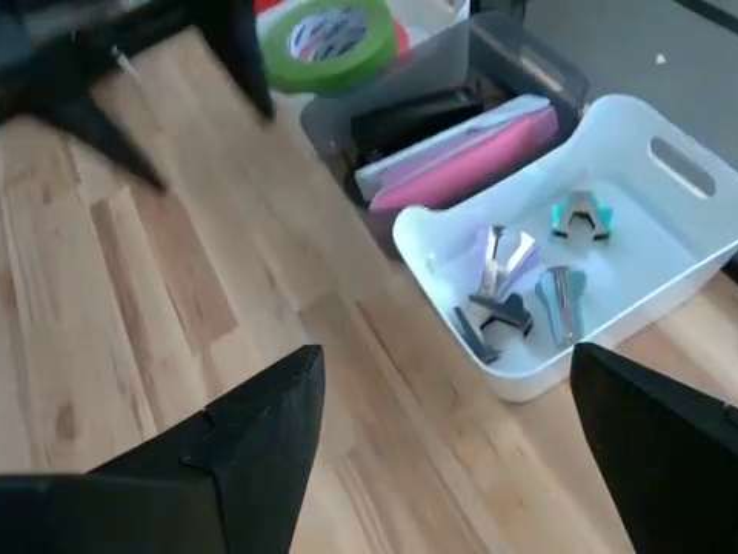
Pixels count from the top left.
Operator: Report fingertip-to-pink stapler at (463, 154) range.
Robot: Around 294 mm
Operator: Alignment to the green tape at (323, 36), two components please: lateral and vertical.
Robot: 89 mm to the left and 104 mm up
Operator: Where does the staple removers at (501, 311) sit laterally compared with the fingertips?
Robot: 54 mm to the right
Operator: What's the approach distance from the fingertips to the green tape at (323, 36)?
Robot: Around 406 mm
Operator: From this vantage point, how far off is the staple removers at (501, 311)?
Robot: Around 346 mm
